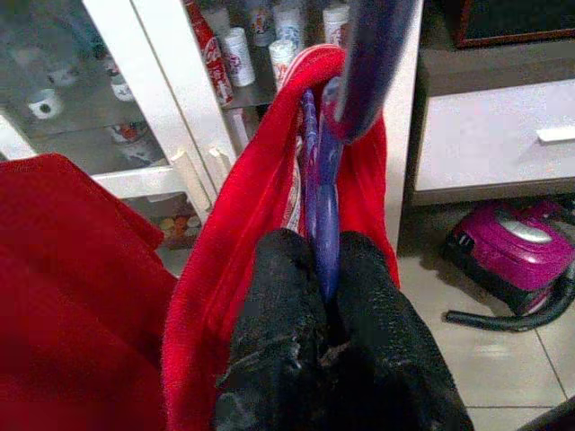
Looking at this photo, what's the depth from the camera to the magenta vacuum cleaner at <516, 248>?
79.6 centimeters
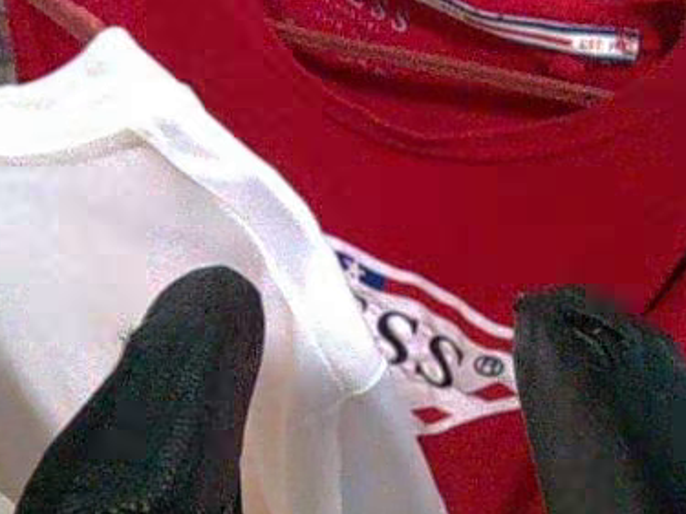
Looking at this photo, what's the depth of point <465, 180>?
28.2 centimeters
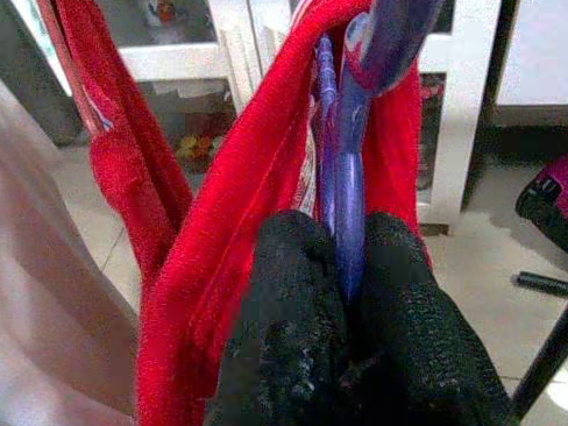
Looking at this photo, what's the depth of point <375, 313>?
7.0 centimeters
